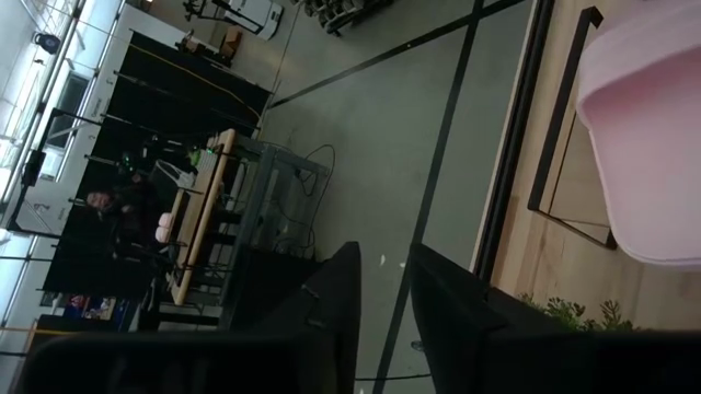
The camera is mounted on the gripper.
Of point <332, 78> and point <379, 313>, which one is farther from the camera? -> point <332, 78>
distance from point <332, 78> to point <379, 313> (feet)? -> 7.3
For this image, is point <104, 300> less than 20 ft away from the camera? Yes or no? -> Yes.
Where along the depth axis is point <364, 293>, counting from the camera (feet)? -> 6.9
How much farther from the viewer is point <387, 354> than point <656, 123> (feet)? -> 5.2
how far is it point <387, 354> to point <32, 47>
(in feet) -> 14.7
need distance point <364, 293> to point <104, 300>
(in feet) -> 9.0
